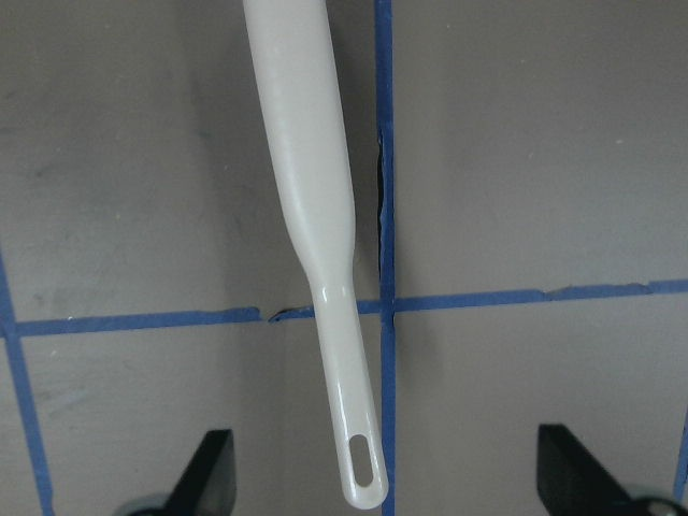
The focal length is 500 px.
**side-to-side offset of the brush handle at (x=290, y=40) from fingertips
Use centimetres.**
Left by 3.9 cm.

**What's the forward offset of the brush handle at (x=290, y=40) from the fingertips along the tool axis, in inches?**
~3.5 in.

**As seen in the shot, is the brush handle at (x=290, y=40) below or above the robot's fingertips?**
Above.

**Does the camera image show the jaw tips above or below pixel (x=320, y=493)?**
Above.

